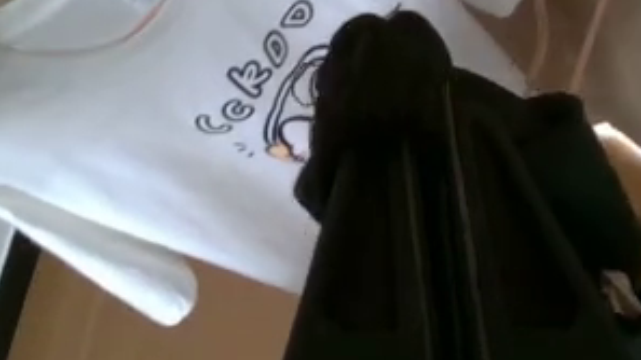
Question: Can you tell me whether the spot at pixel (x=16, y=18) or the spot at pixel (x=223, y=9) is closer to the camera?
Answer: The spot at pixel (x=16, y=18) is nearer the lens.

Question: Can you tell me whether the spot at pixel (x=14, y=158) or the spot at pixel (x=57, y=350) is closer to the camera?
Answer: The spot at pixel (x=14, y=158) is nearer the lens.

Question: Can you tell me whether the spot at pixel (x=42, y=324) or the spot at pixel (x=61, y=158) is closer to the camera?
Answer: The spot at pixel (x=61, y=158) is nearer the lens.

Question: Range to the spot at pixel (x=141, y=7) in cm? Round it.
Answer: 54 centimetres from the camera.

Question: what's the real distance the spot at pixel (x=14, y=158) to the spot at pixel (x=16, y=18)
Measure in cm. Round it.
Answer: approx 12 centimetres

